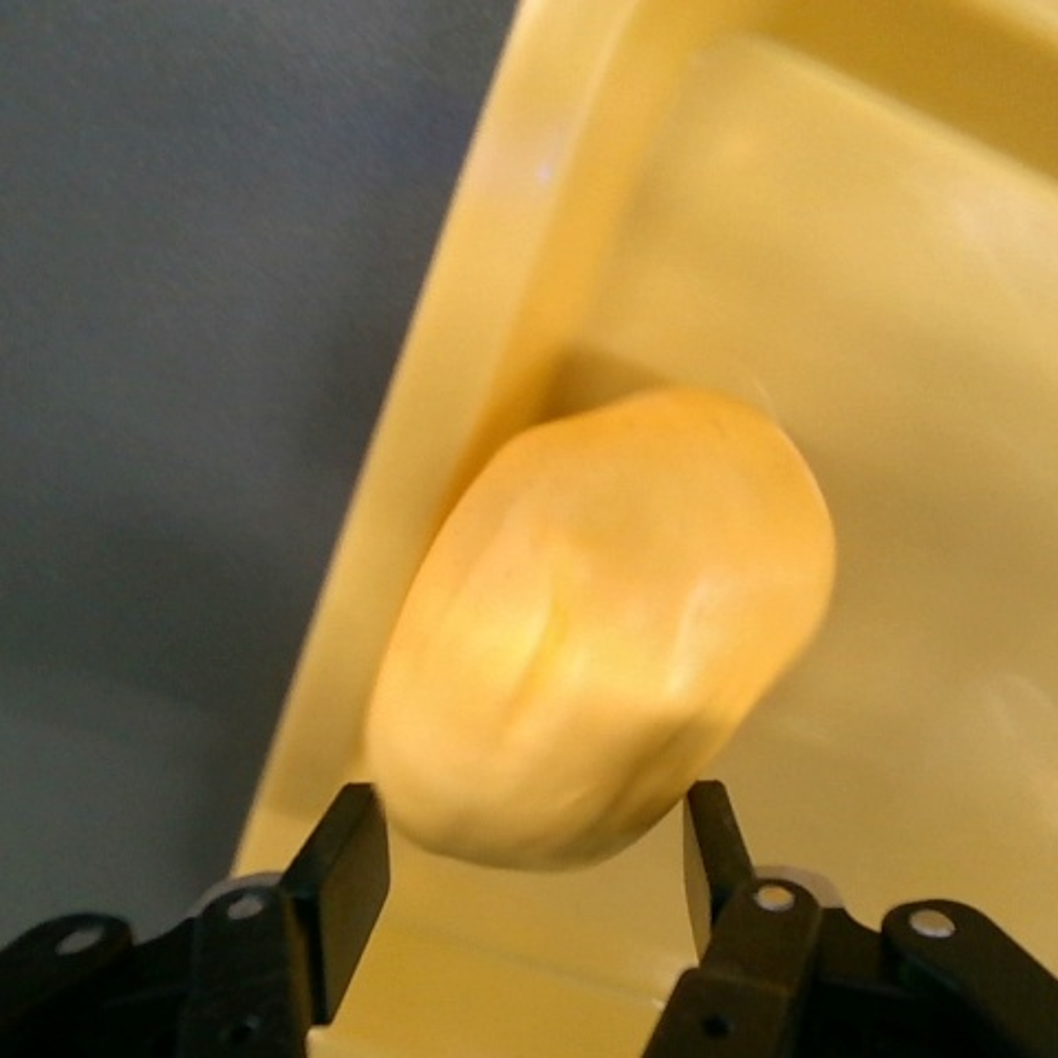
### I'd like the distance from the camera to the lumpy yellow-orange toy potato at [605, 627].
The camera is 12.1 cm from the lumpy yellow-orange toy potato at [605, 627].

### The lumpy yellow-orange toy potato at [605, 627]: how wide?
5.7 cm wide.

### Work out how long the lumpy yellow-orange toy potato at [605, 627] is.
About 8.8 cm.

